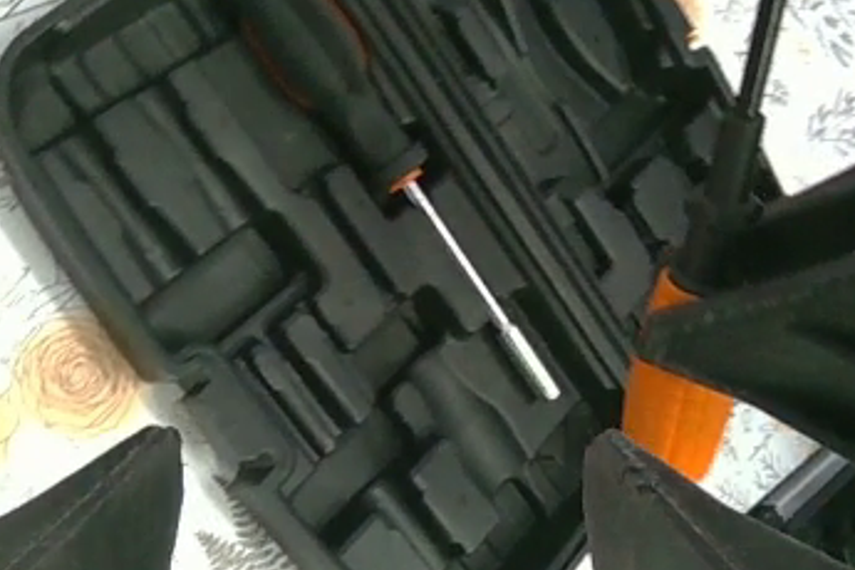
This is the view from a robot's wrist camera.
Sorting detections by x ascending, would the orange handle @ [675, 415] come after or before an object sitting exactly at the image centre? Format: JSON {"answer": "after"}
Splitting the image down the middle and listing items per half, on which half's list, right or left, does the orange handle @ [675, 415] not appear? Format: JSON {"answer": "left"}
